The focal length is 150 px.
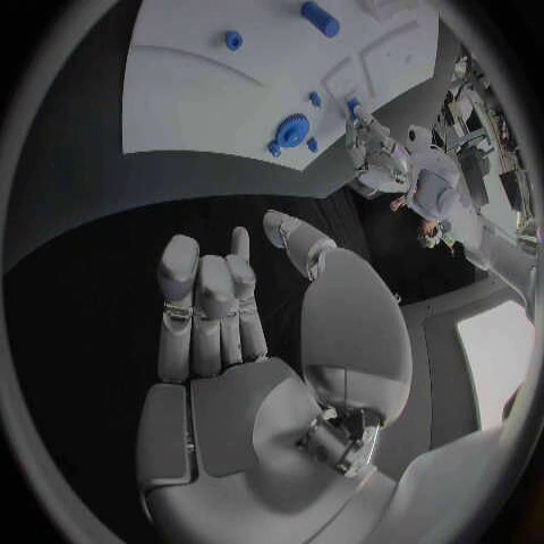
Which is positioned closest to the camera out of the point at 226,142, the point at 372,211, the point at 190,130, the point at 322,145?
the point at 190,130

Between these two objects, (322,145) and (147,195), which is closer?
(147,195)

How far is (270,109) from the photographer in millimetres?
170

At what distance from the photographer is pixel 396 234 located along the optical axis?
2037 millimetres

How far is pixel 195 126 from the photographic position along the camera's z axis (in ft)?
0.479

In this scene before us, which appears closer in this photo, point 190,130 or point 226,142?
point 190,130

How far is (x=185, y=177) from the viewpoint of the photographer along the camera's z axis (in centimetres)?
22.2

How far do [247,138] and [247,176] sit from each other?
0.356 ft

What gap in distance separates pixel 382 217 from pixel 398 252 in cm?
57.2

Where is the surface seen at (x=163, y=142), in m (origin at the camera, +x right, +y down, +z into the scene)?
(-0.131, -0.130, 0.139)

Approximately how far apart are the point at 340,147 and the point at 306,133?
0.638 feet

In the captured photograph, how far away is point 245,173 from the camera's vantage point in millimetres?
304

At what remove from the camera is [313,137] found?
261 mm

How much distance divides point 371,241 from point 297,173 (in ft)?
8.703

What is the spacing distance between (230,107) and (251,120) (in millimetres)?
41

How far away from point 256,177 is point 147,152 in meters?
0.244

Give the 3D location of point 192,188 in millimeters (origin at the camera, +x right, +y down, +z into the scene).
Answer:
(-147, -128, 259)

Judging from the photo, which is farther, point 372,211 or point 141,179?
point 372,211

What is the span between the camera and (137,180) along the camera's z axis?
0.163 meters

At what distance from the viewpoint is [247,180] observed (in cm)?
33.5

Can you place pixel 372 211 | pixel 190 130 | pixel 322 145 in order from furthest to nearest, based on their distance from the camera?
pixel 372 211
pixel 322 145
pixel 190 130

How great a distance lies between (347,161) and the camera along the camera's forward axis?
0.435 metres

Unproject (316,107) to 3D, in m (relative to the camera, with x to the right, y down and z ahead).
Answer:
(0.072, -0.192, 0.167)
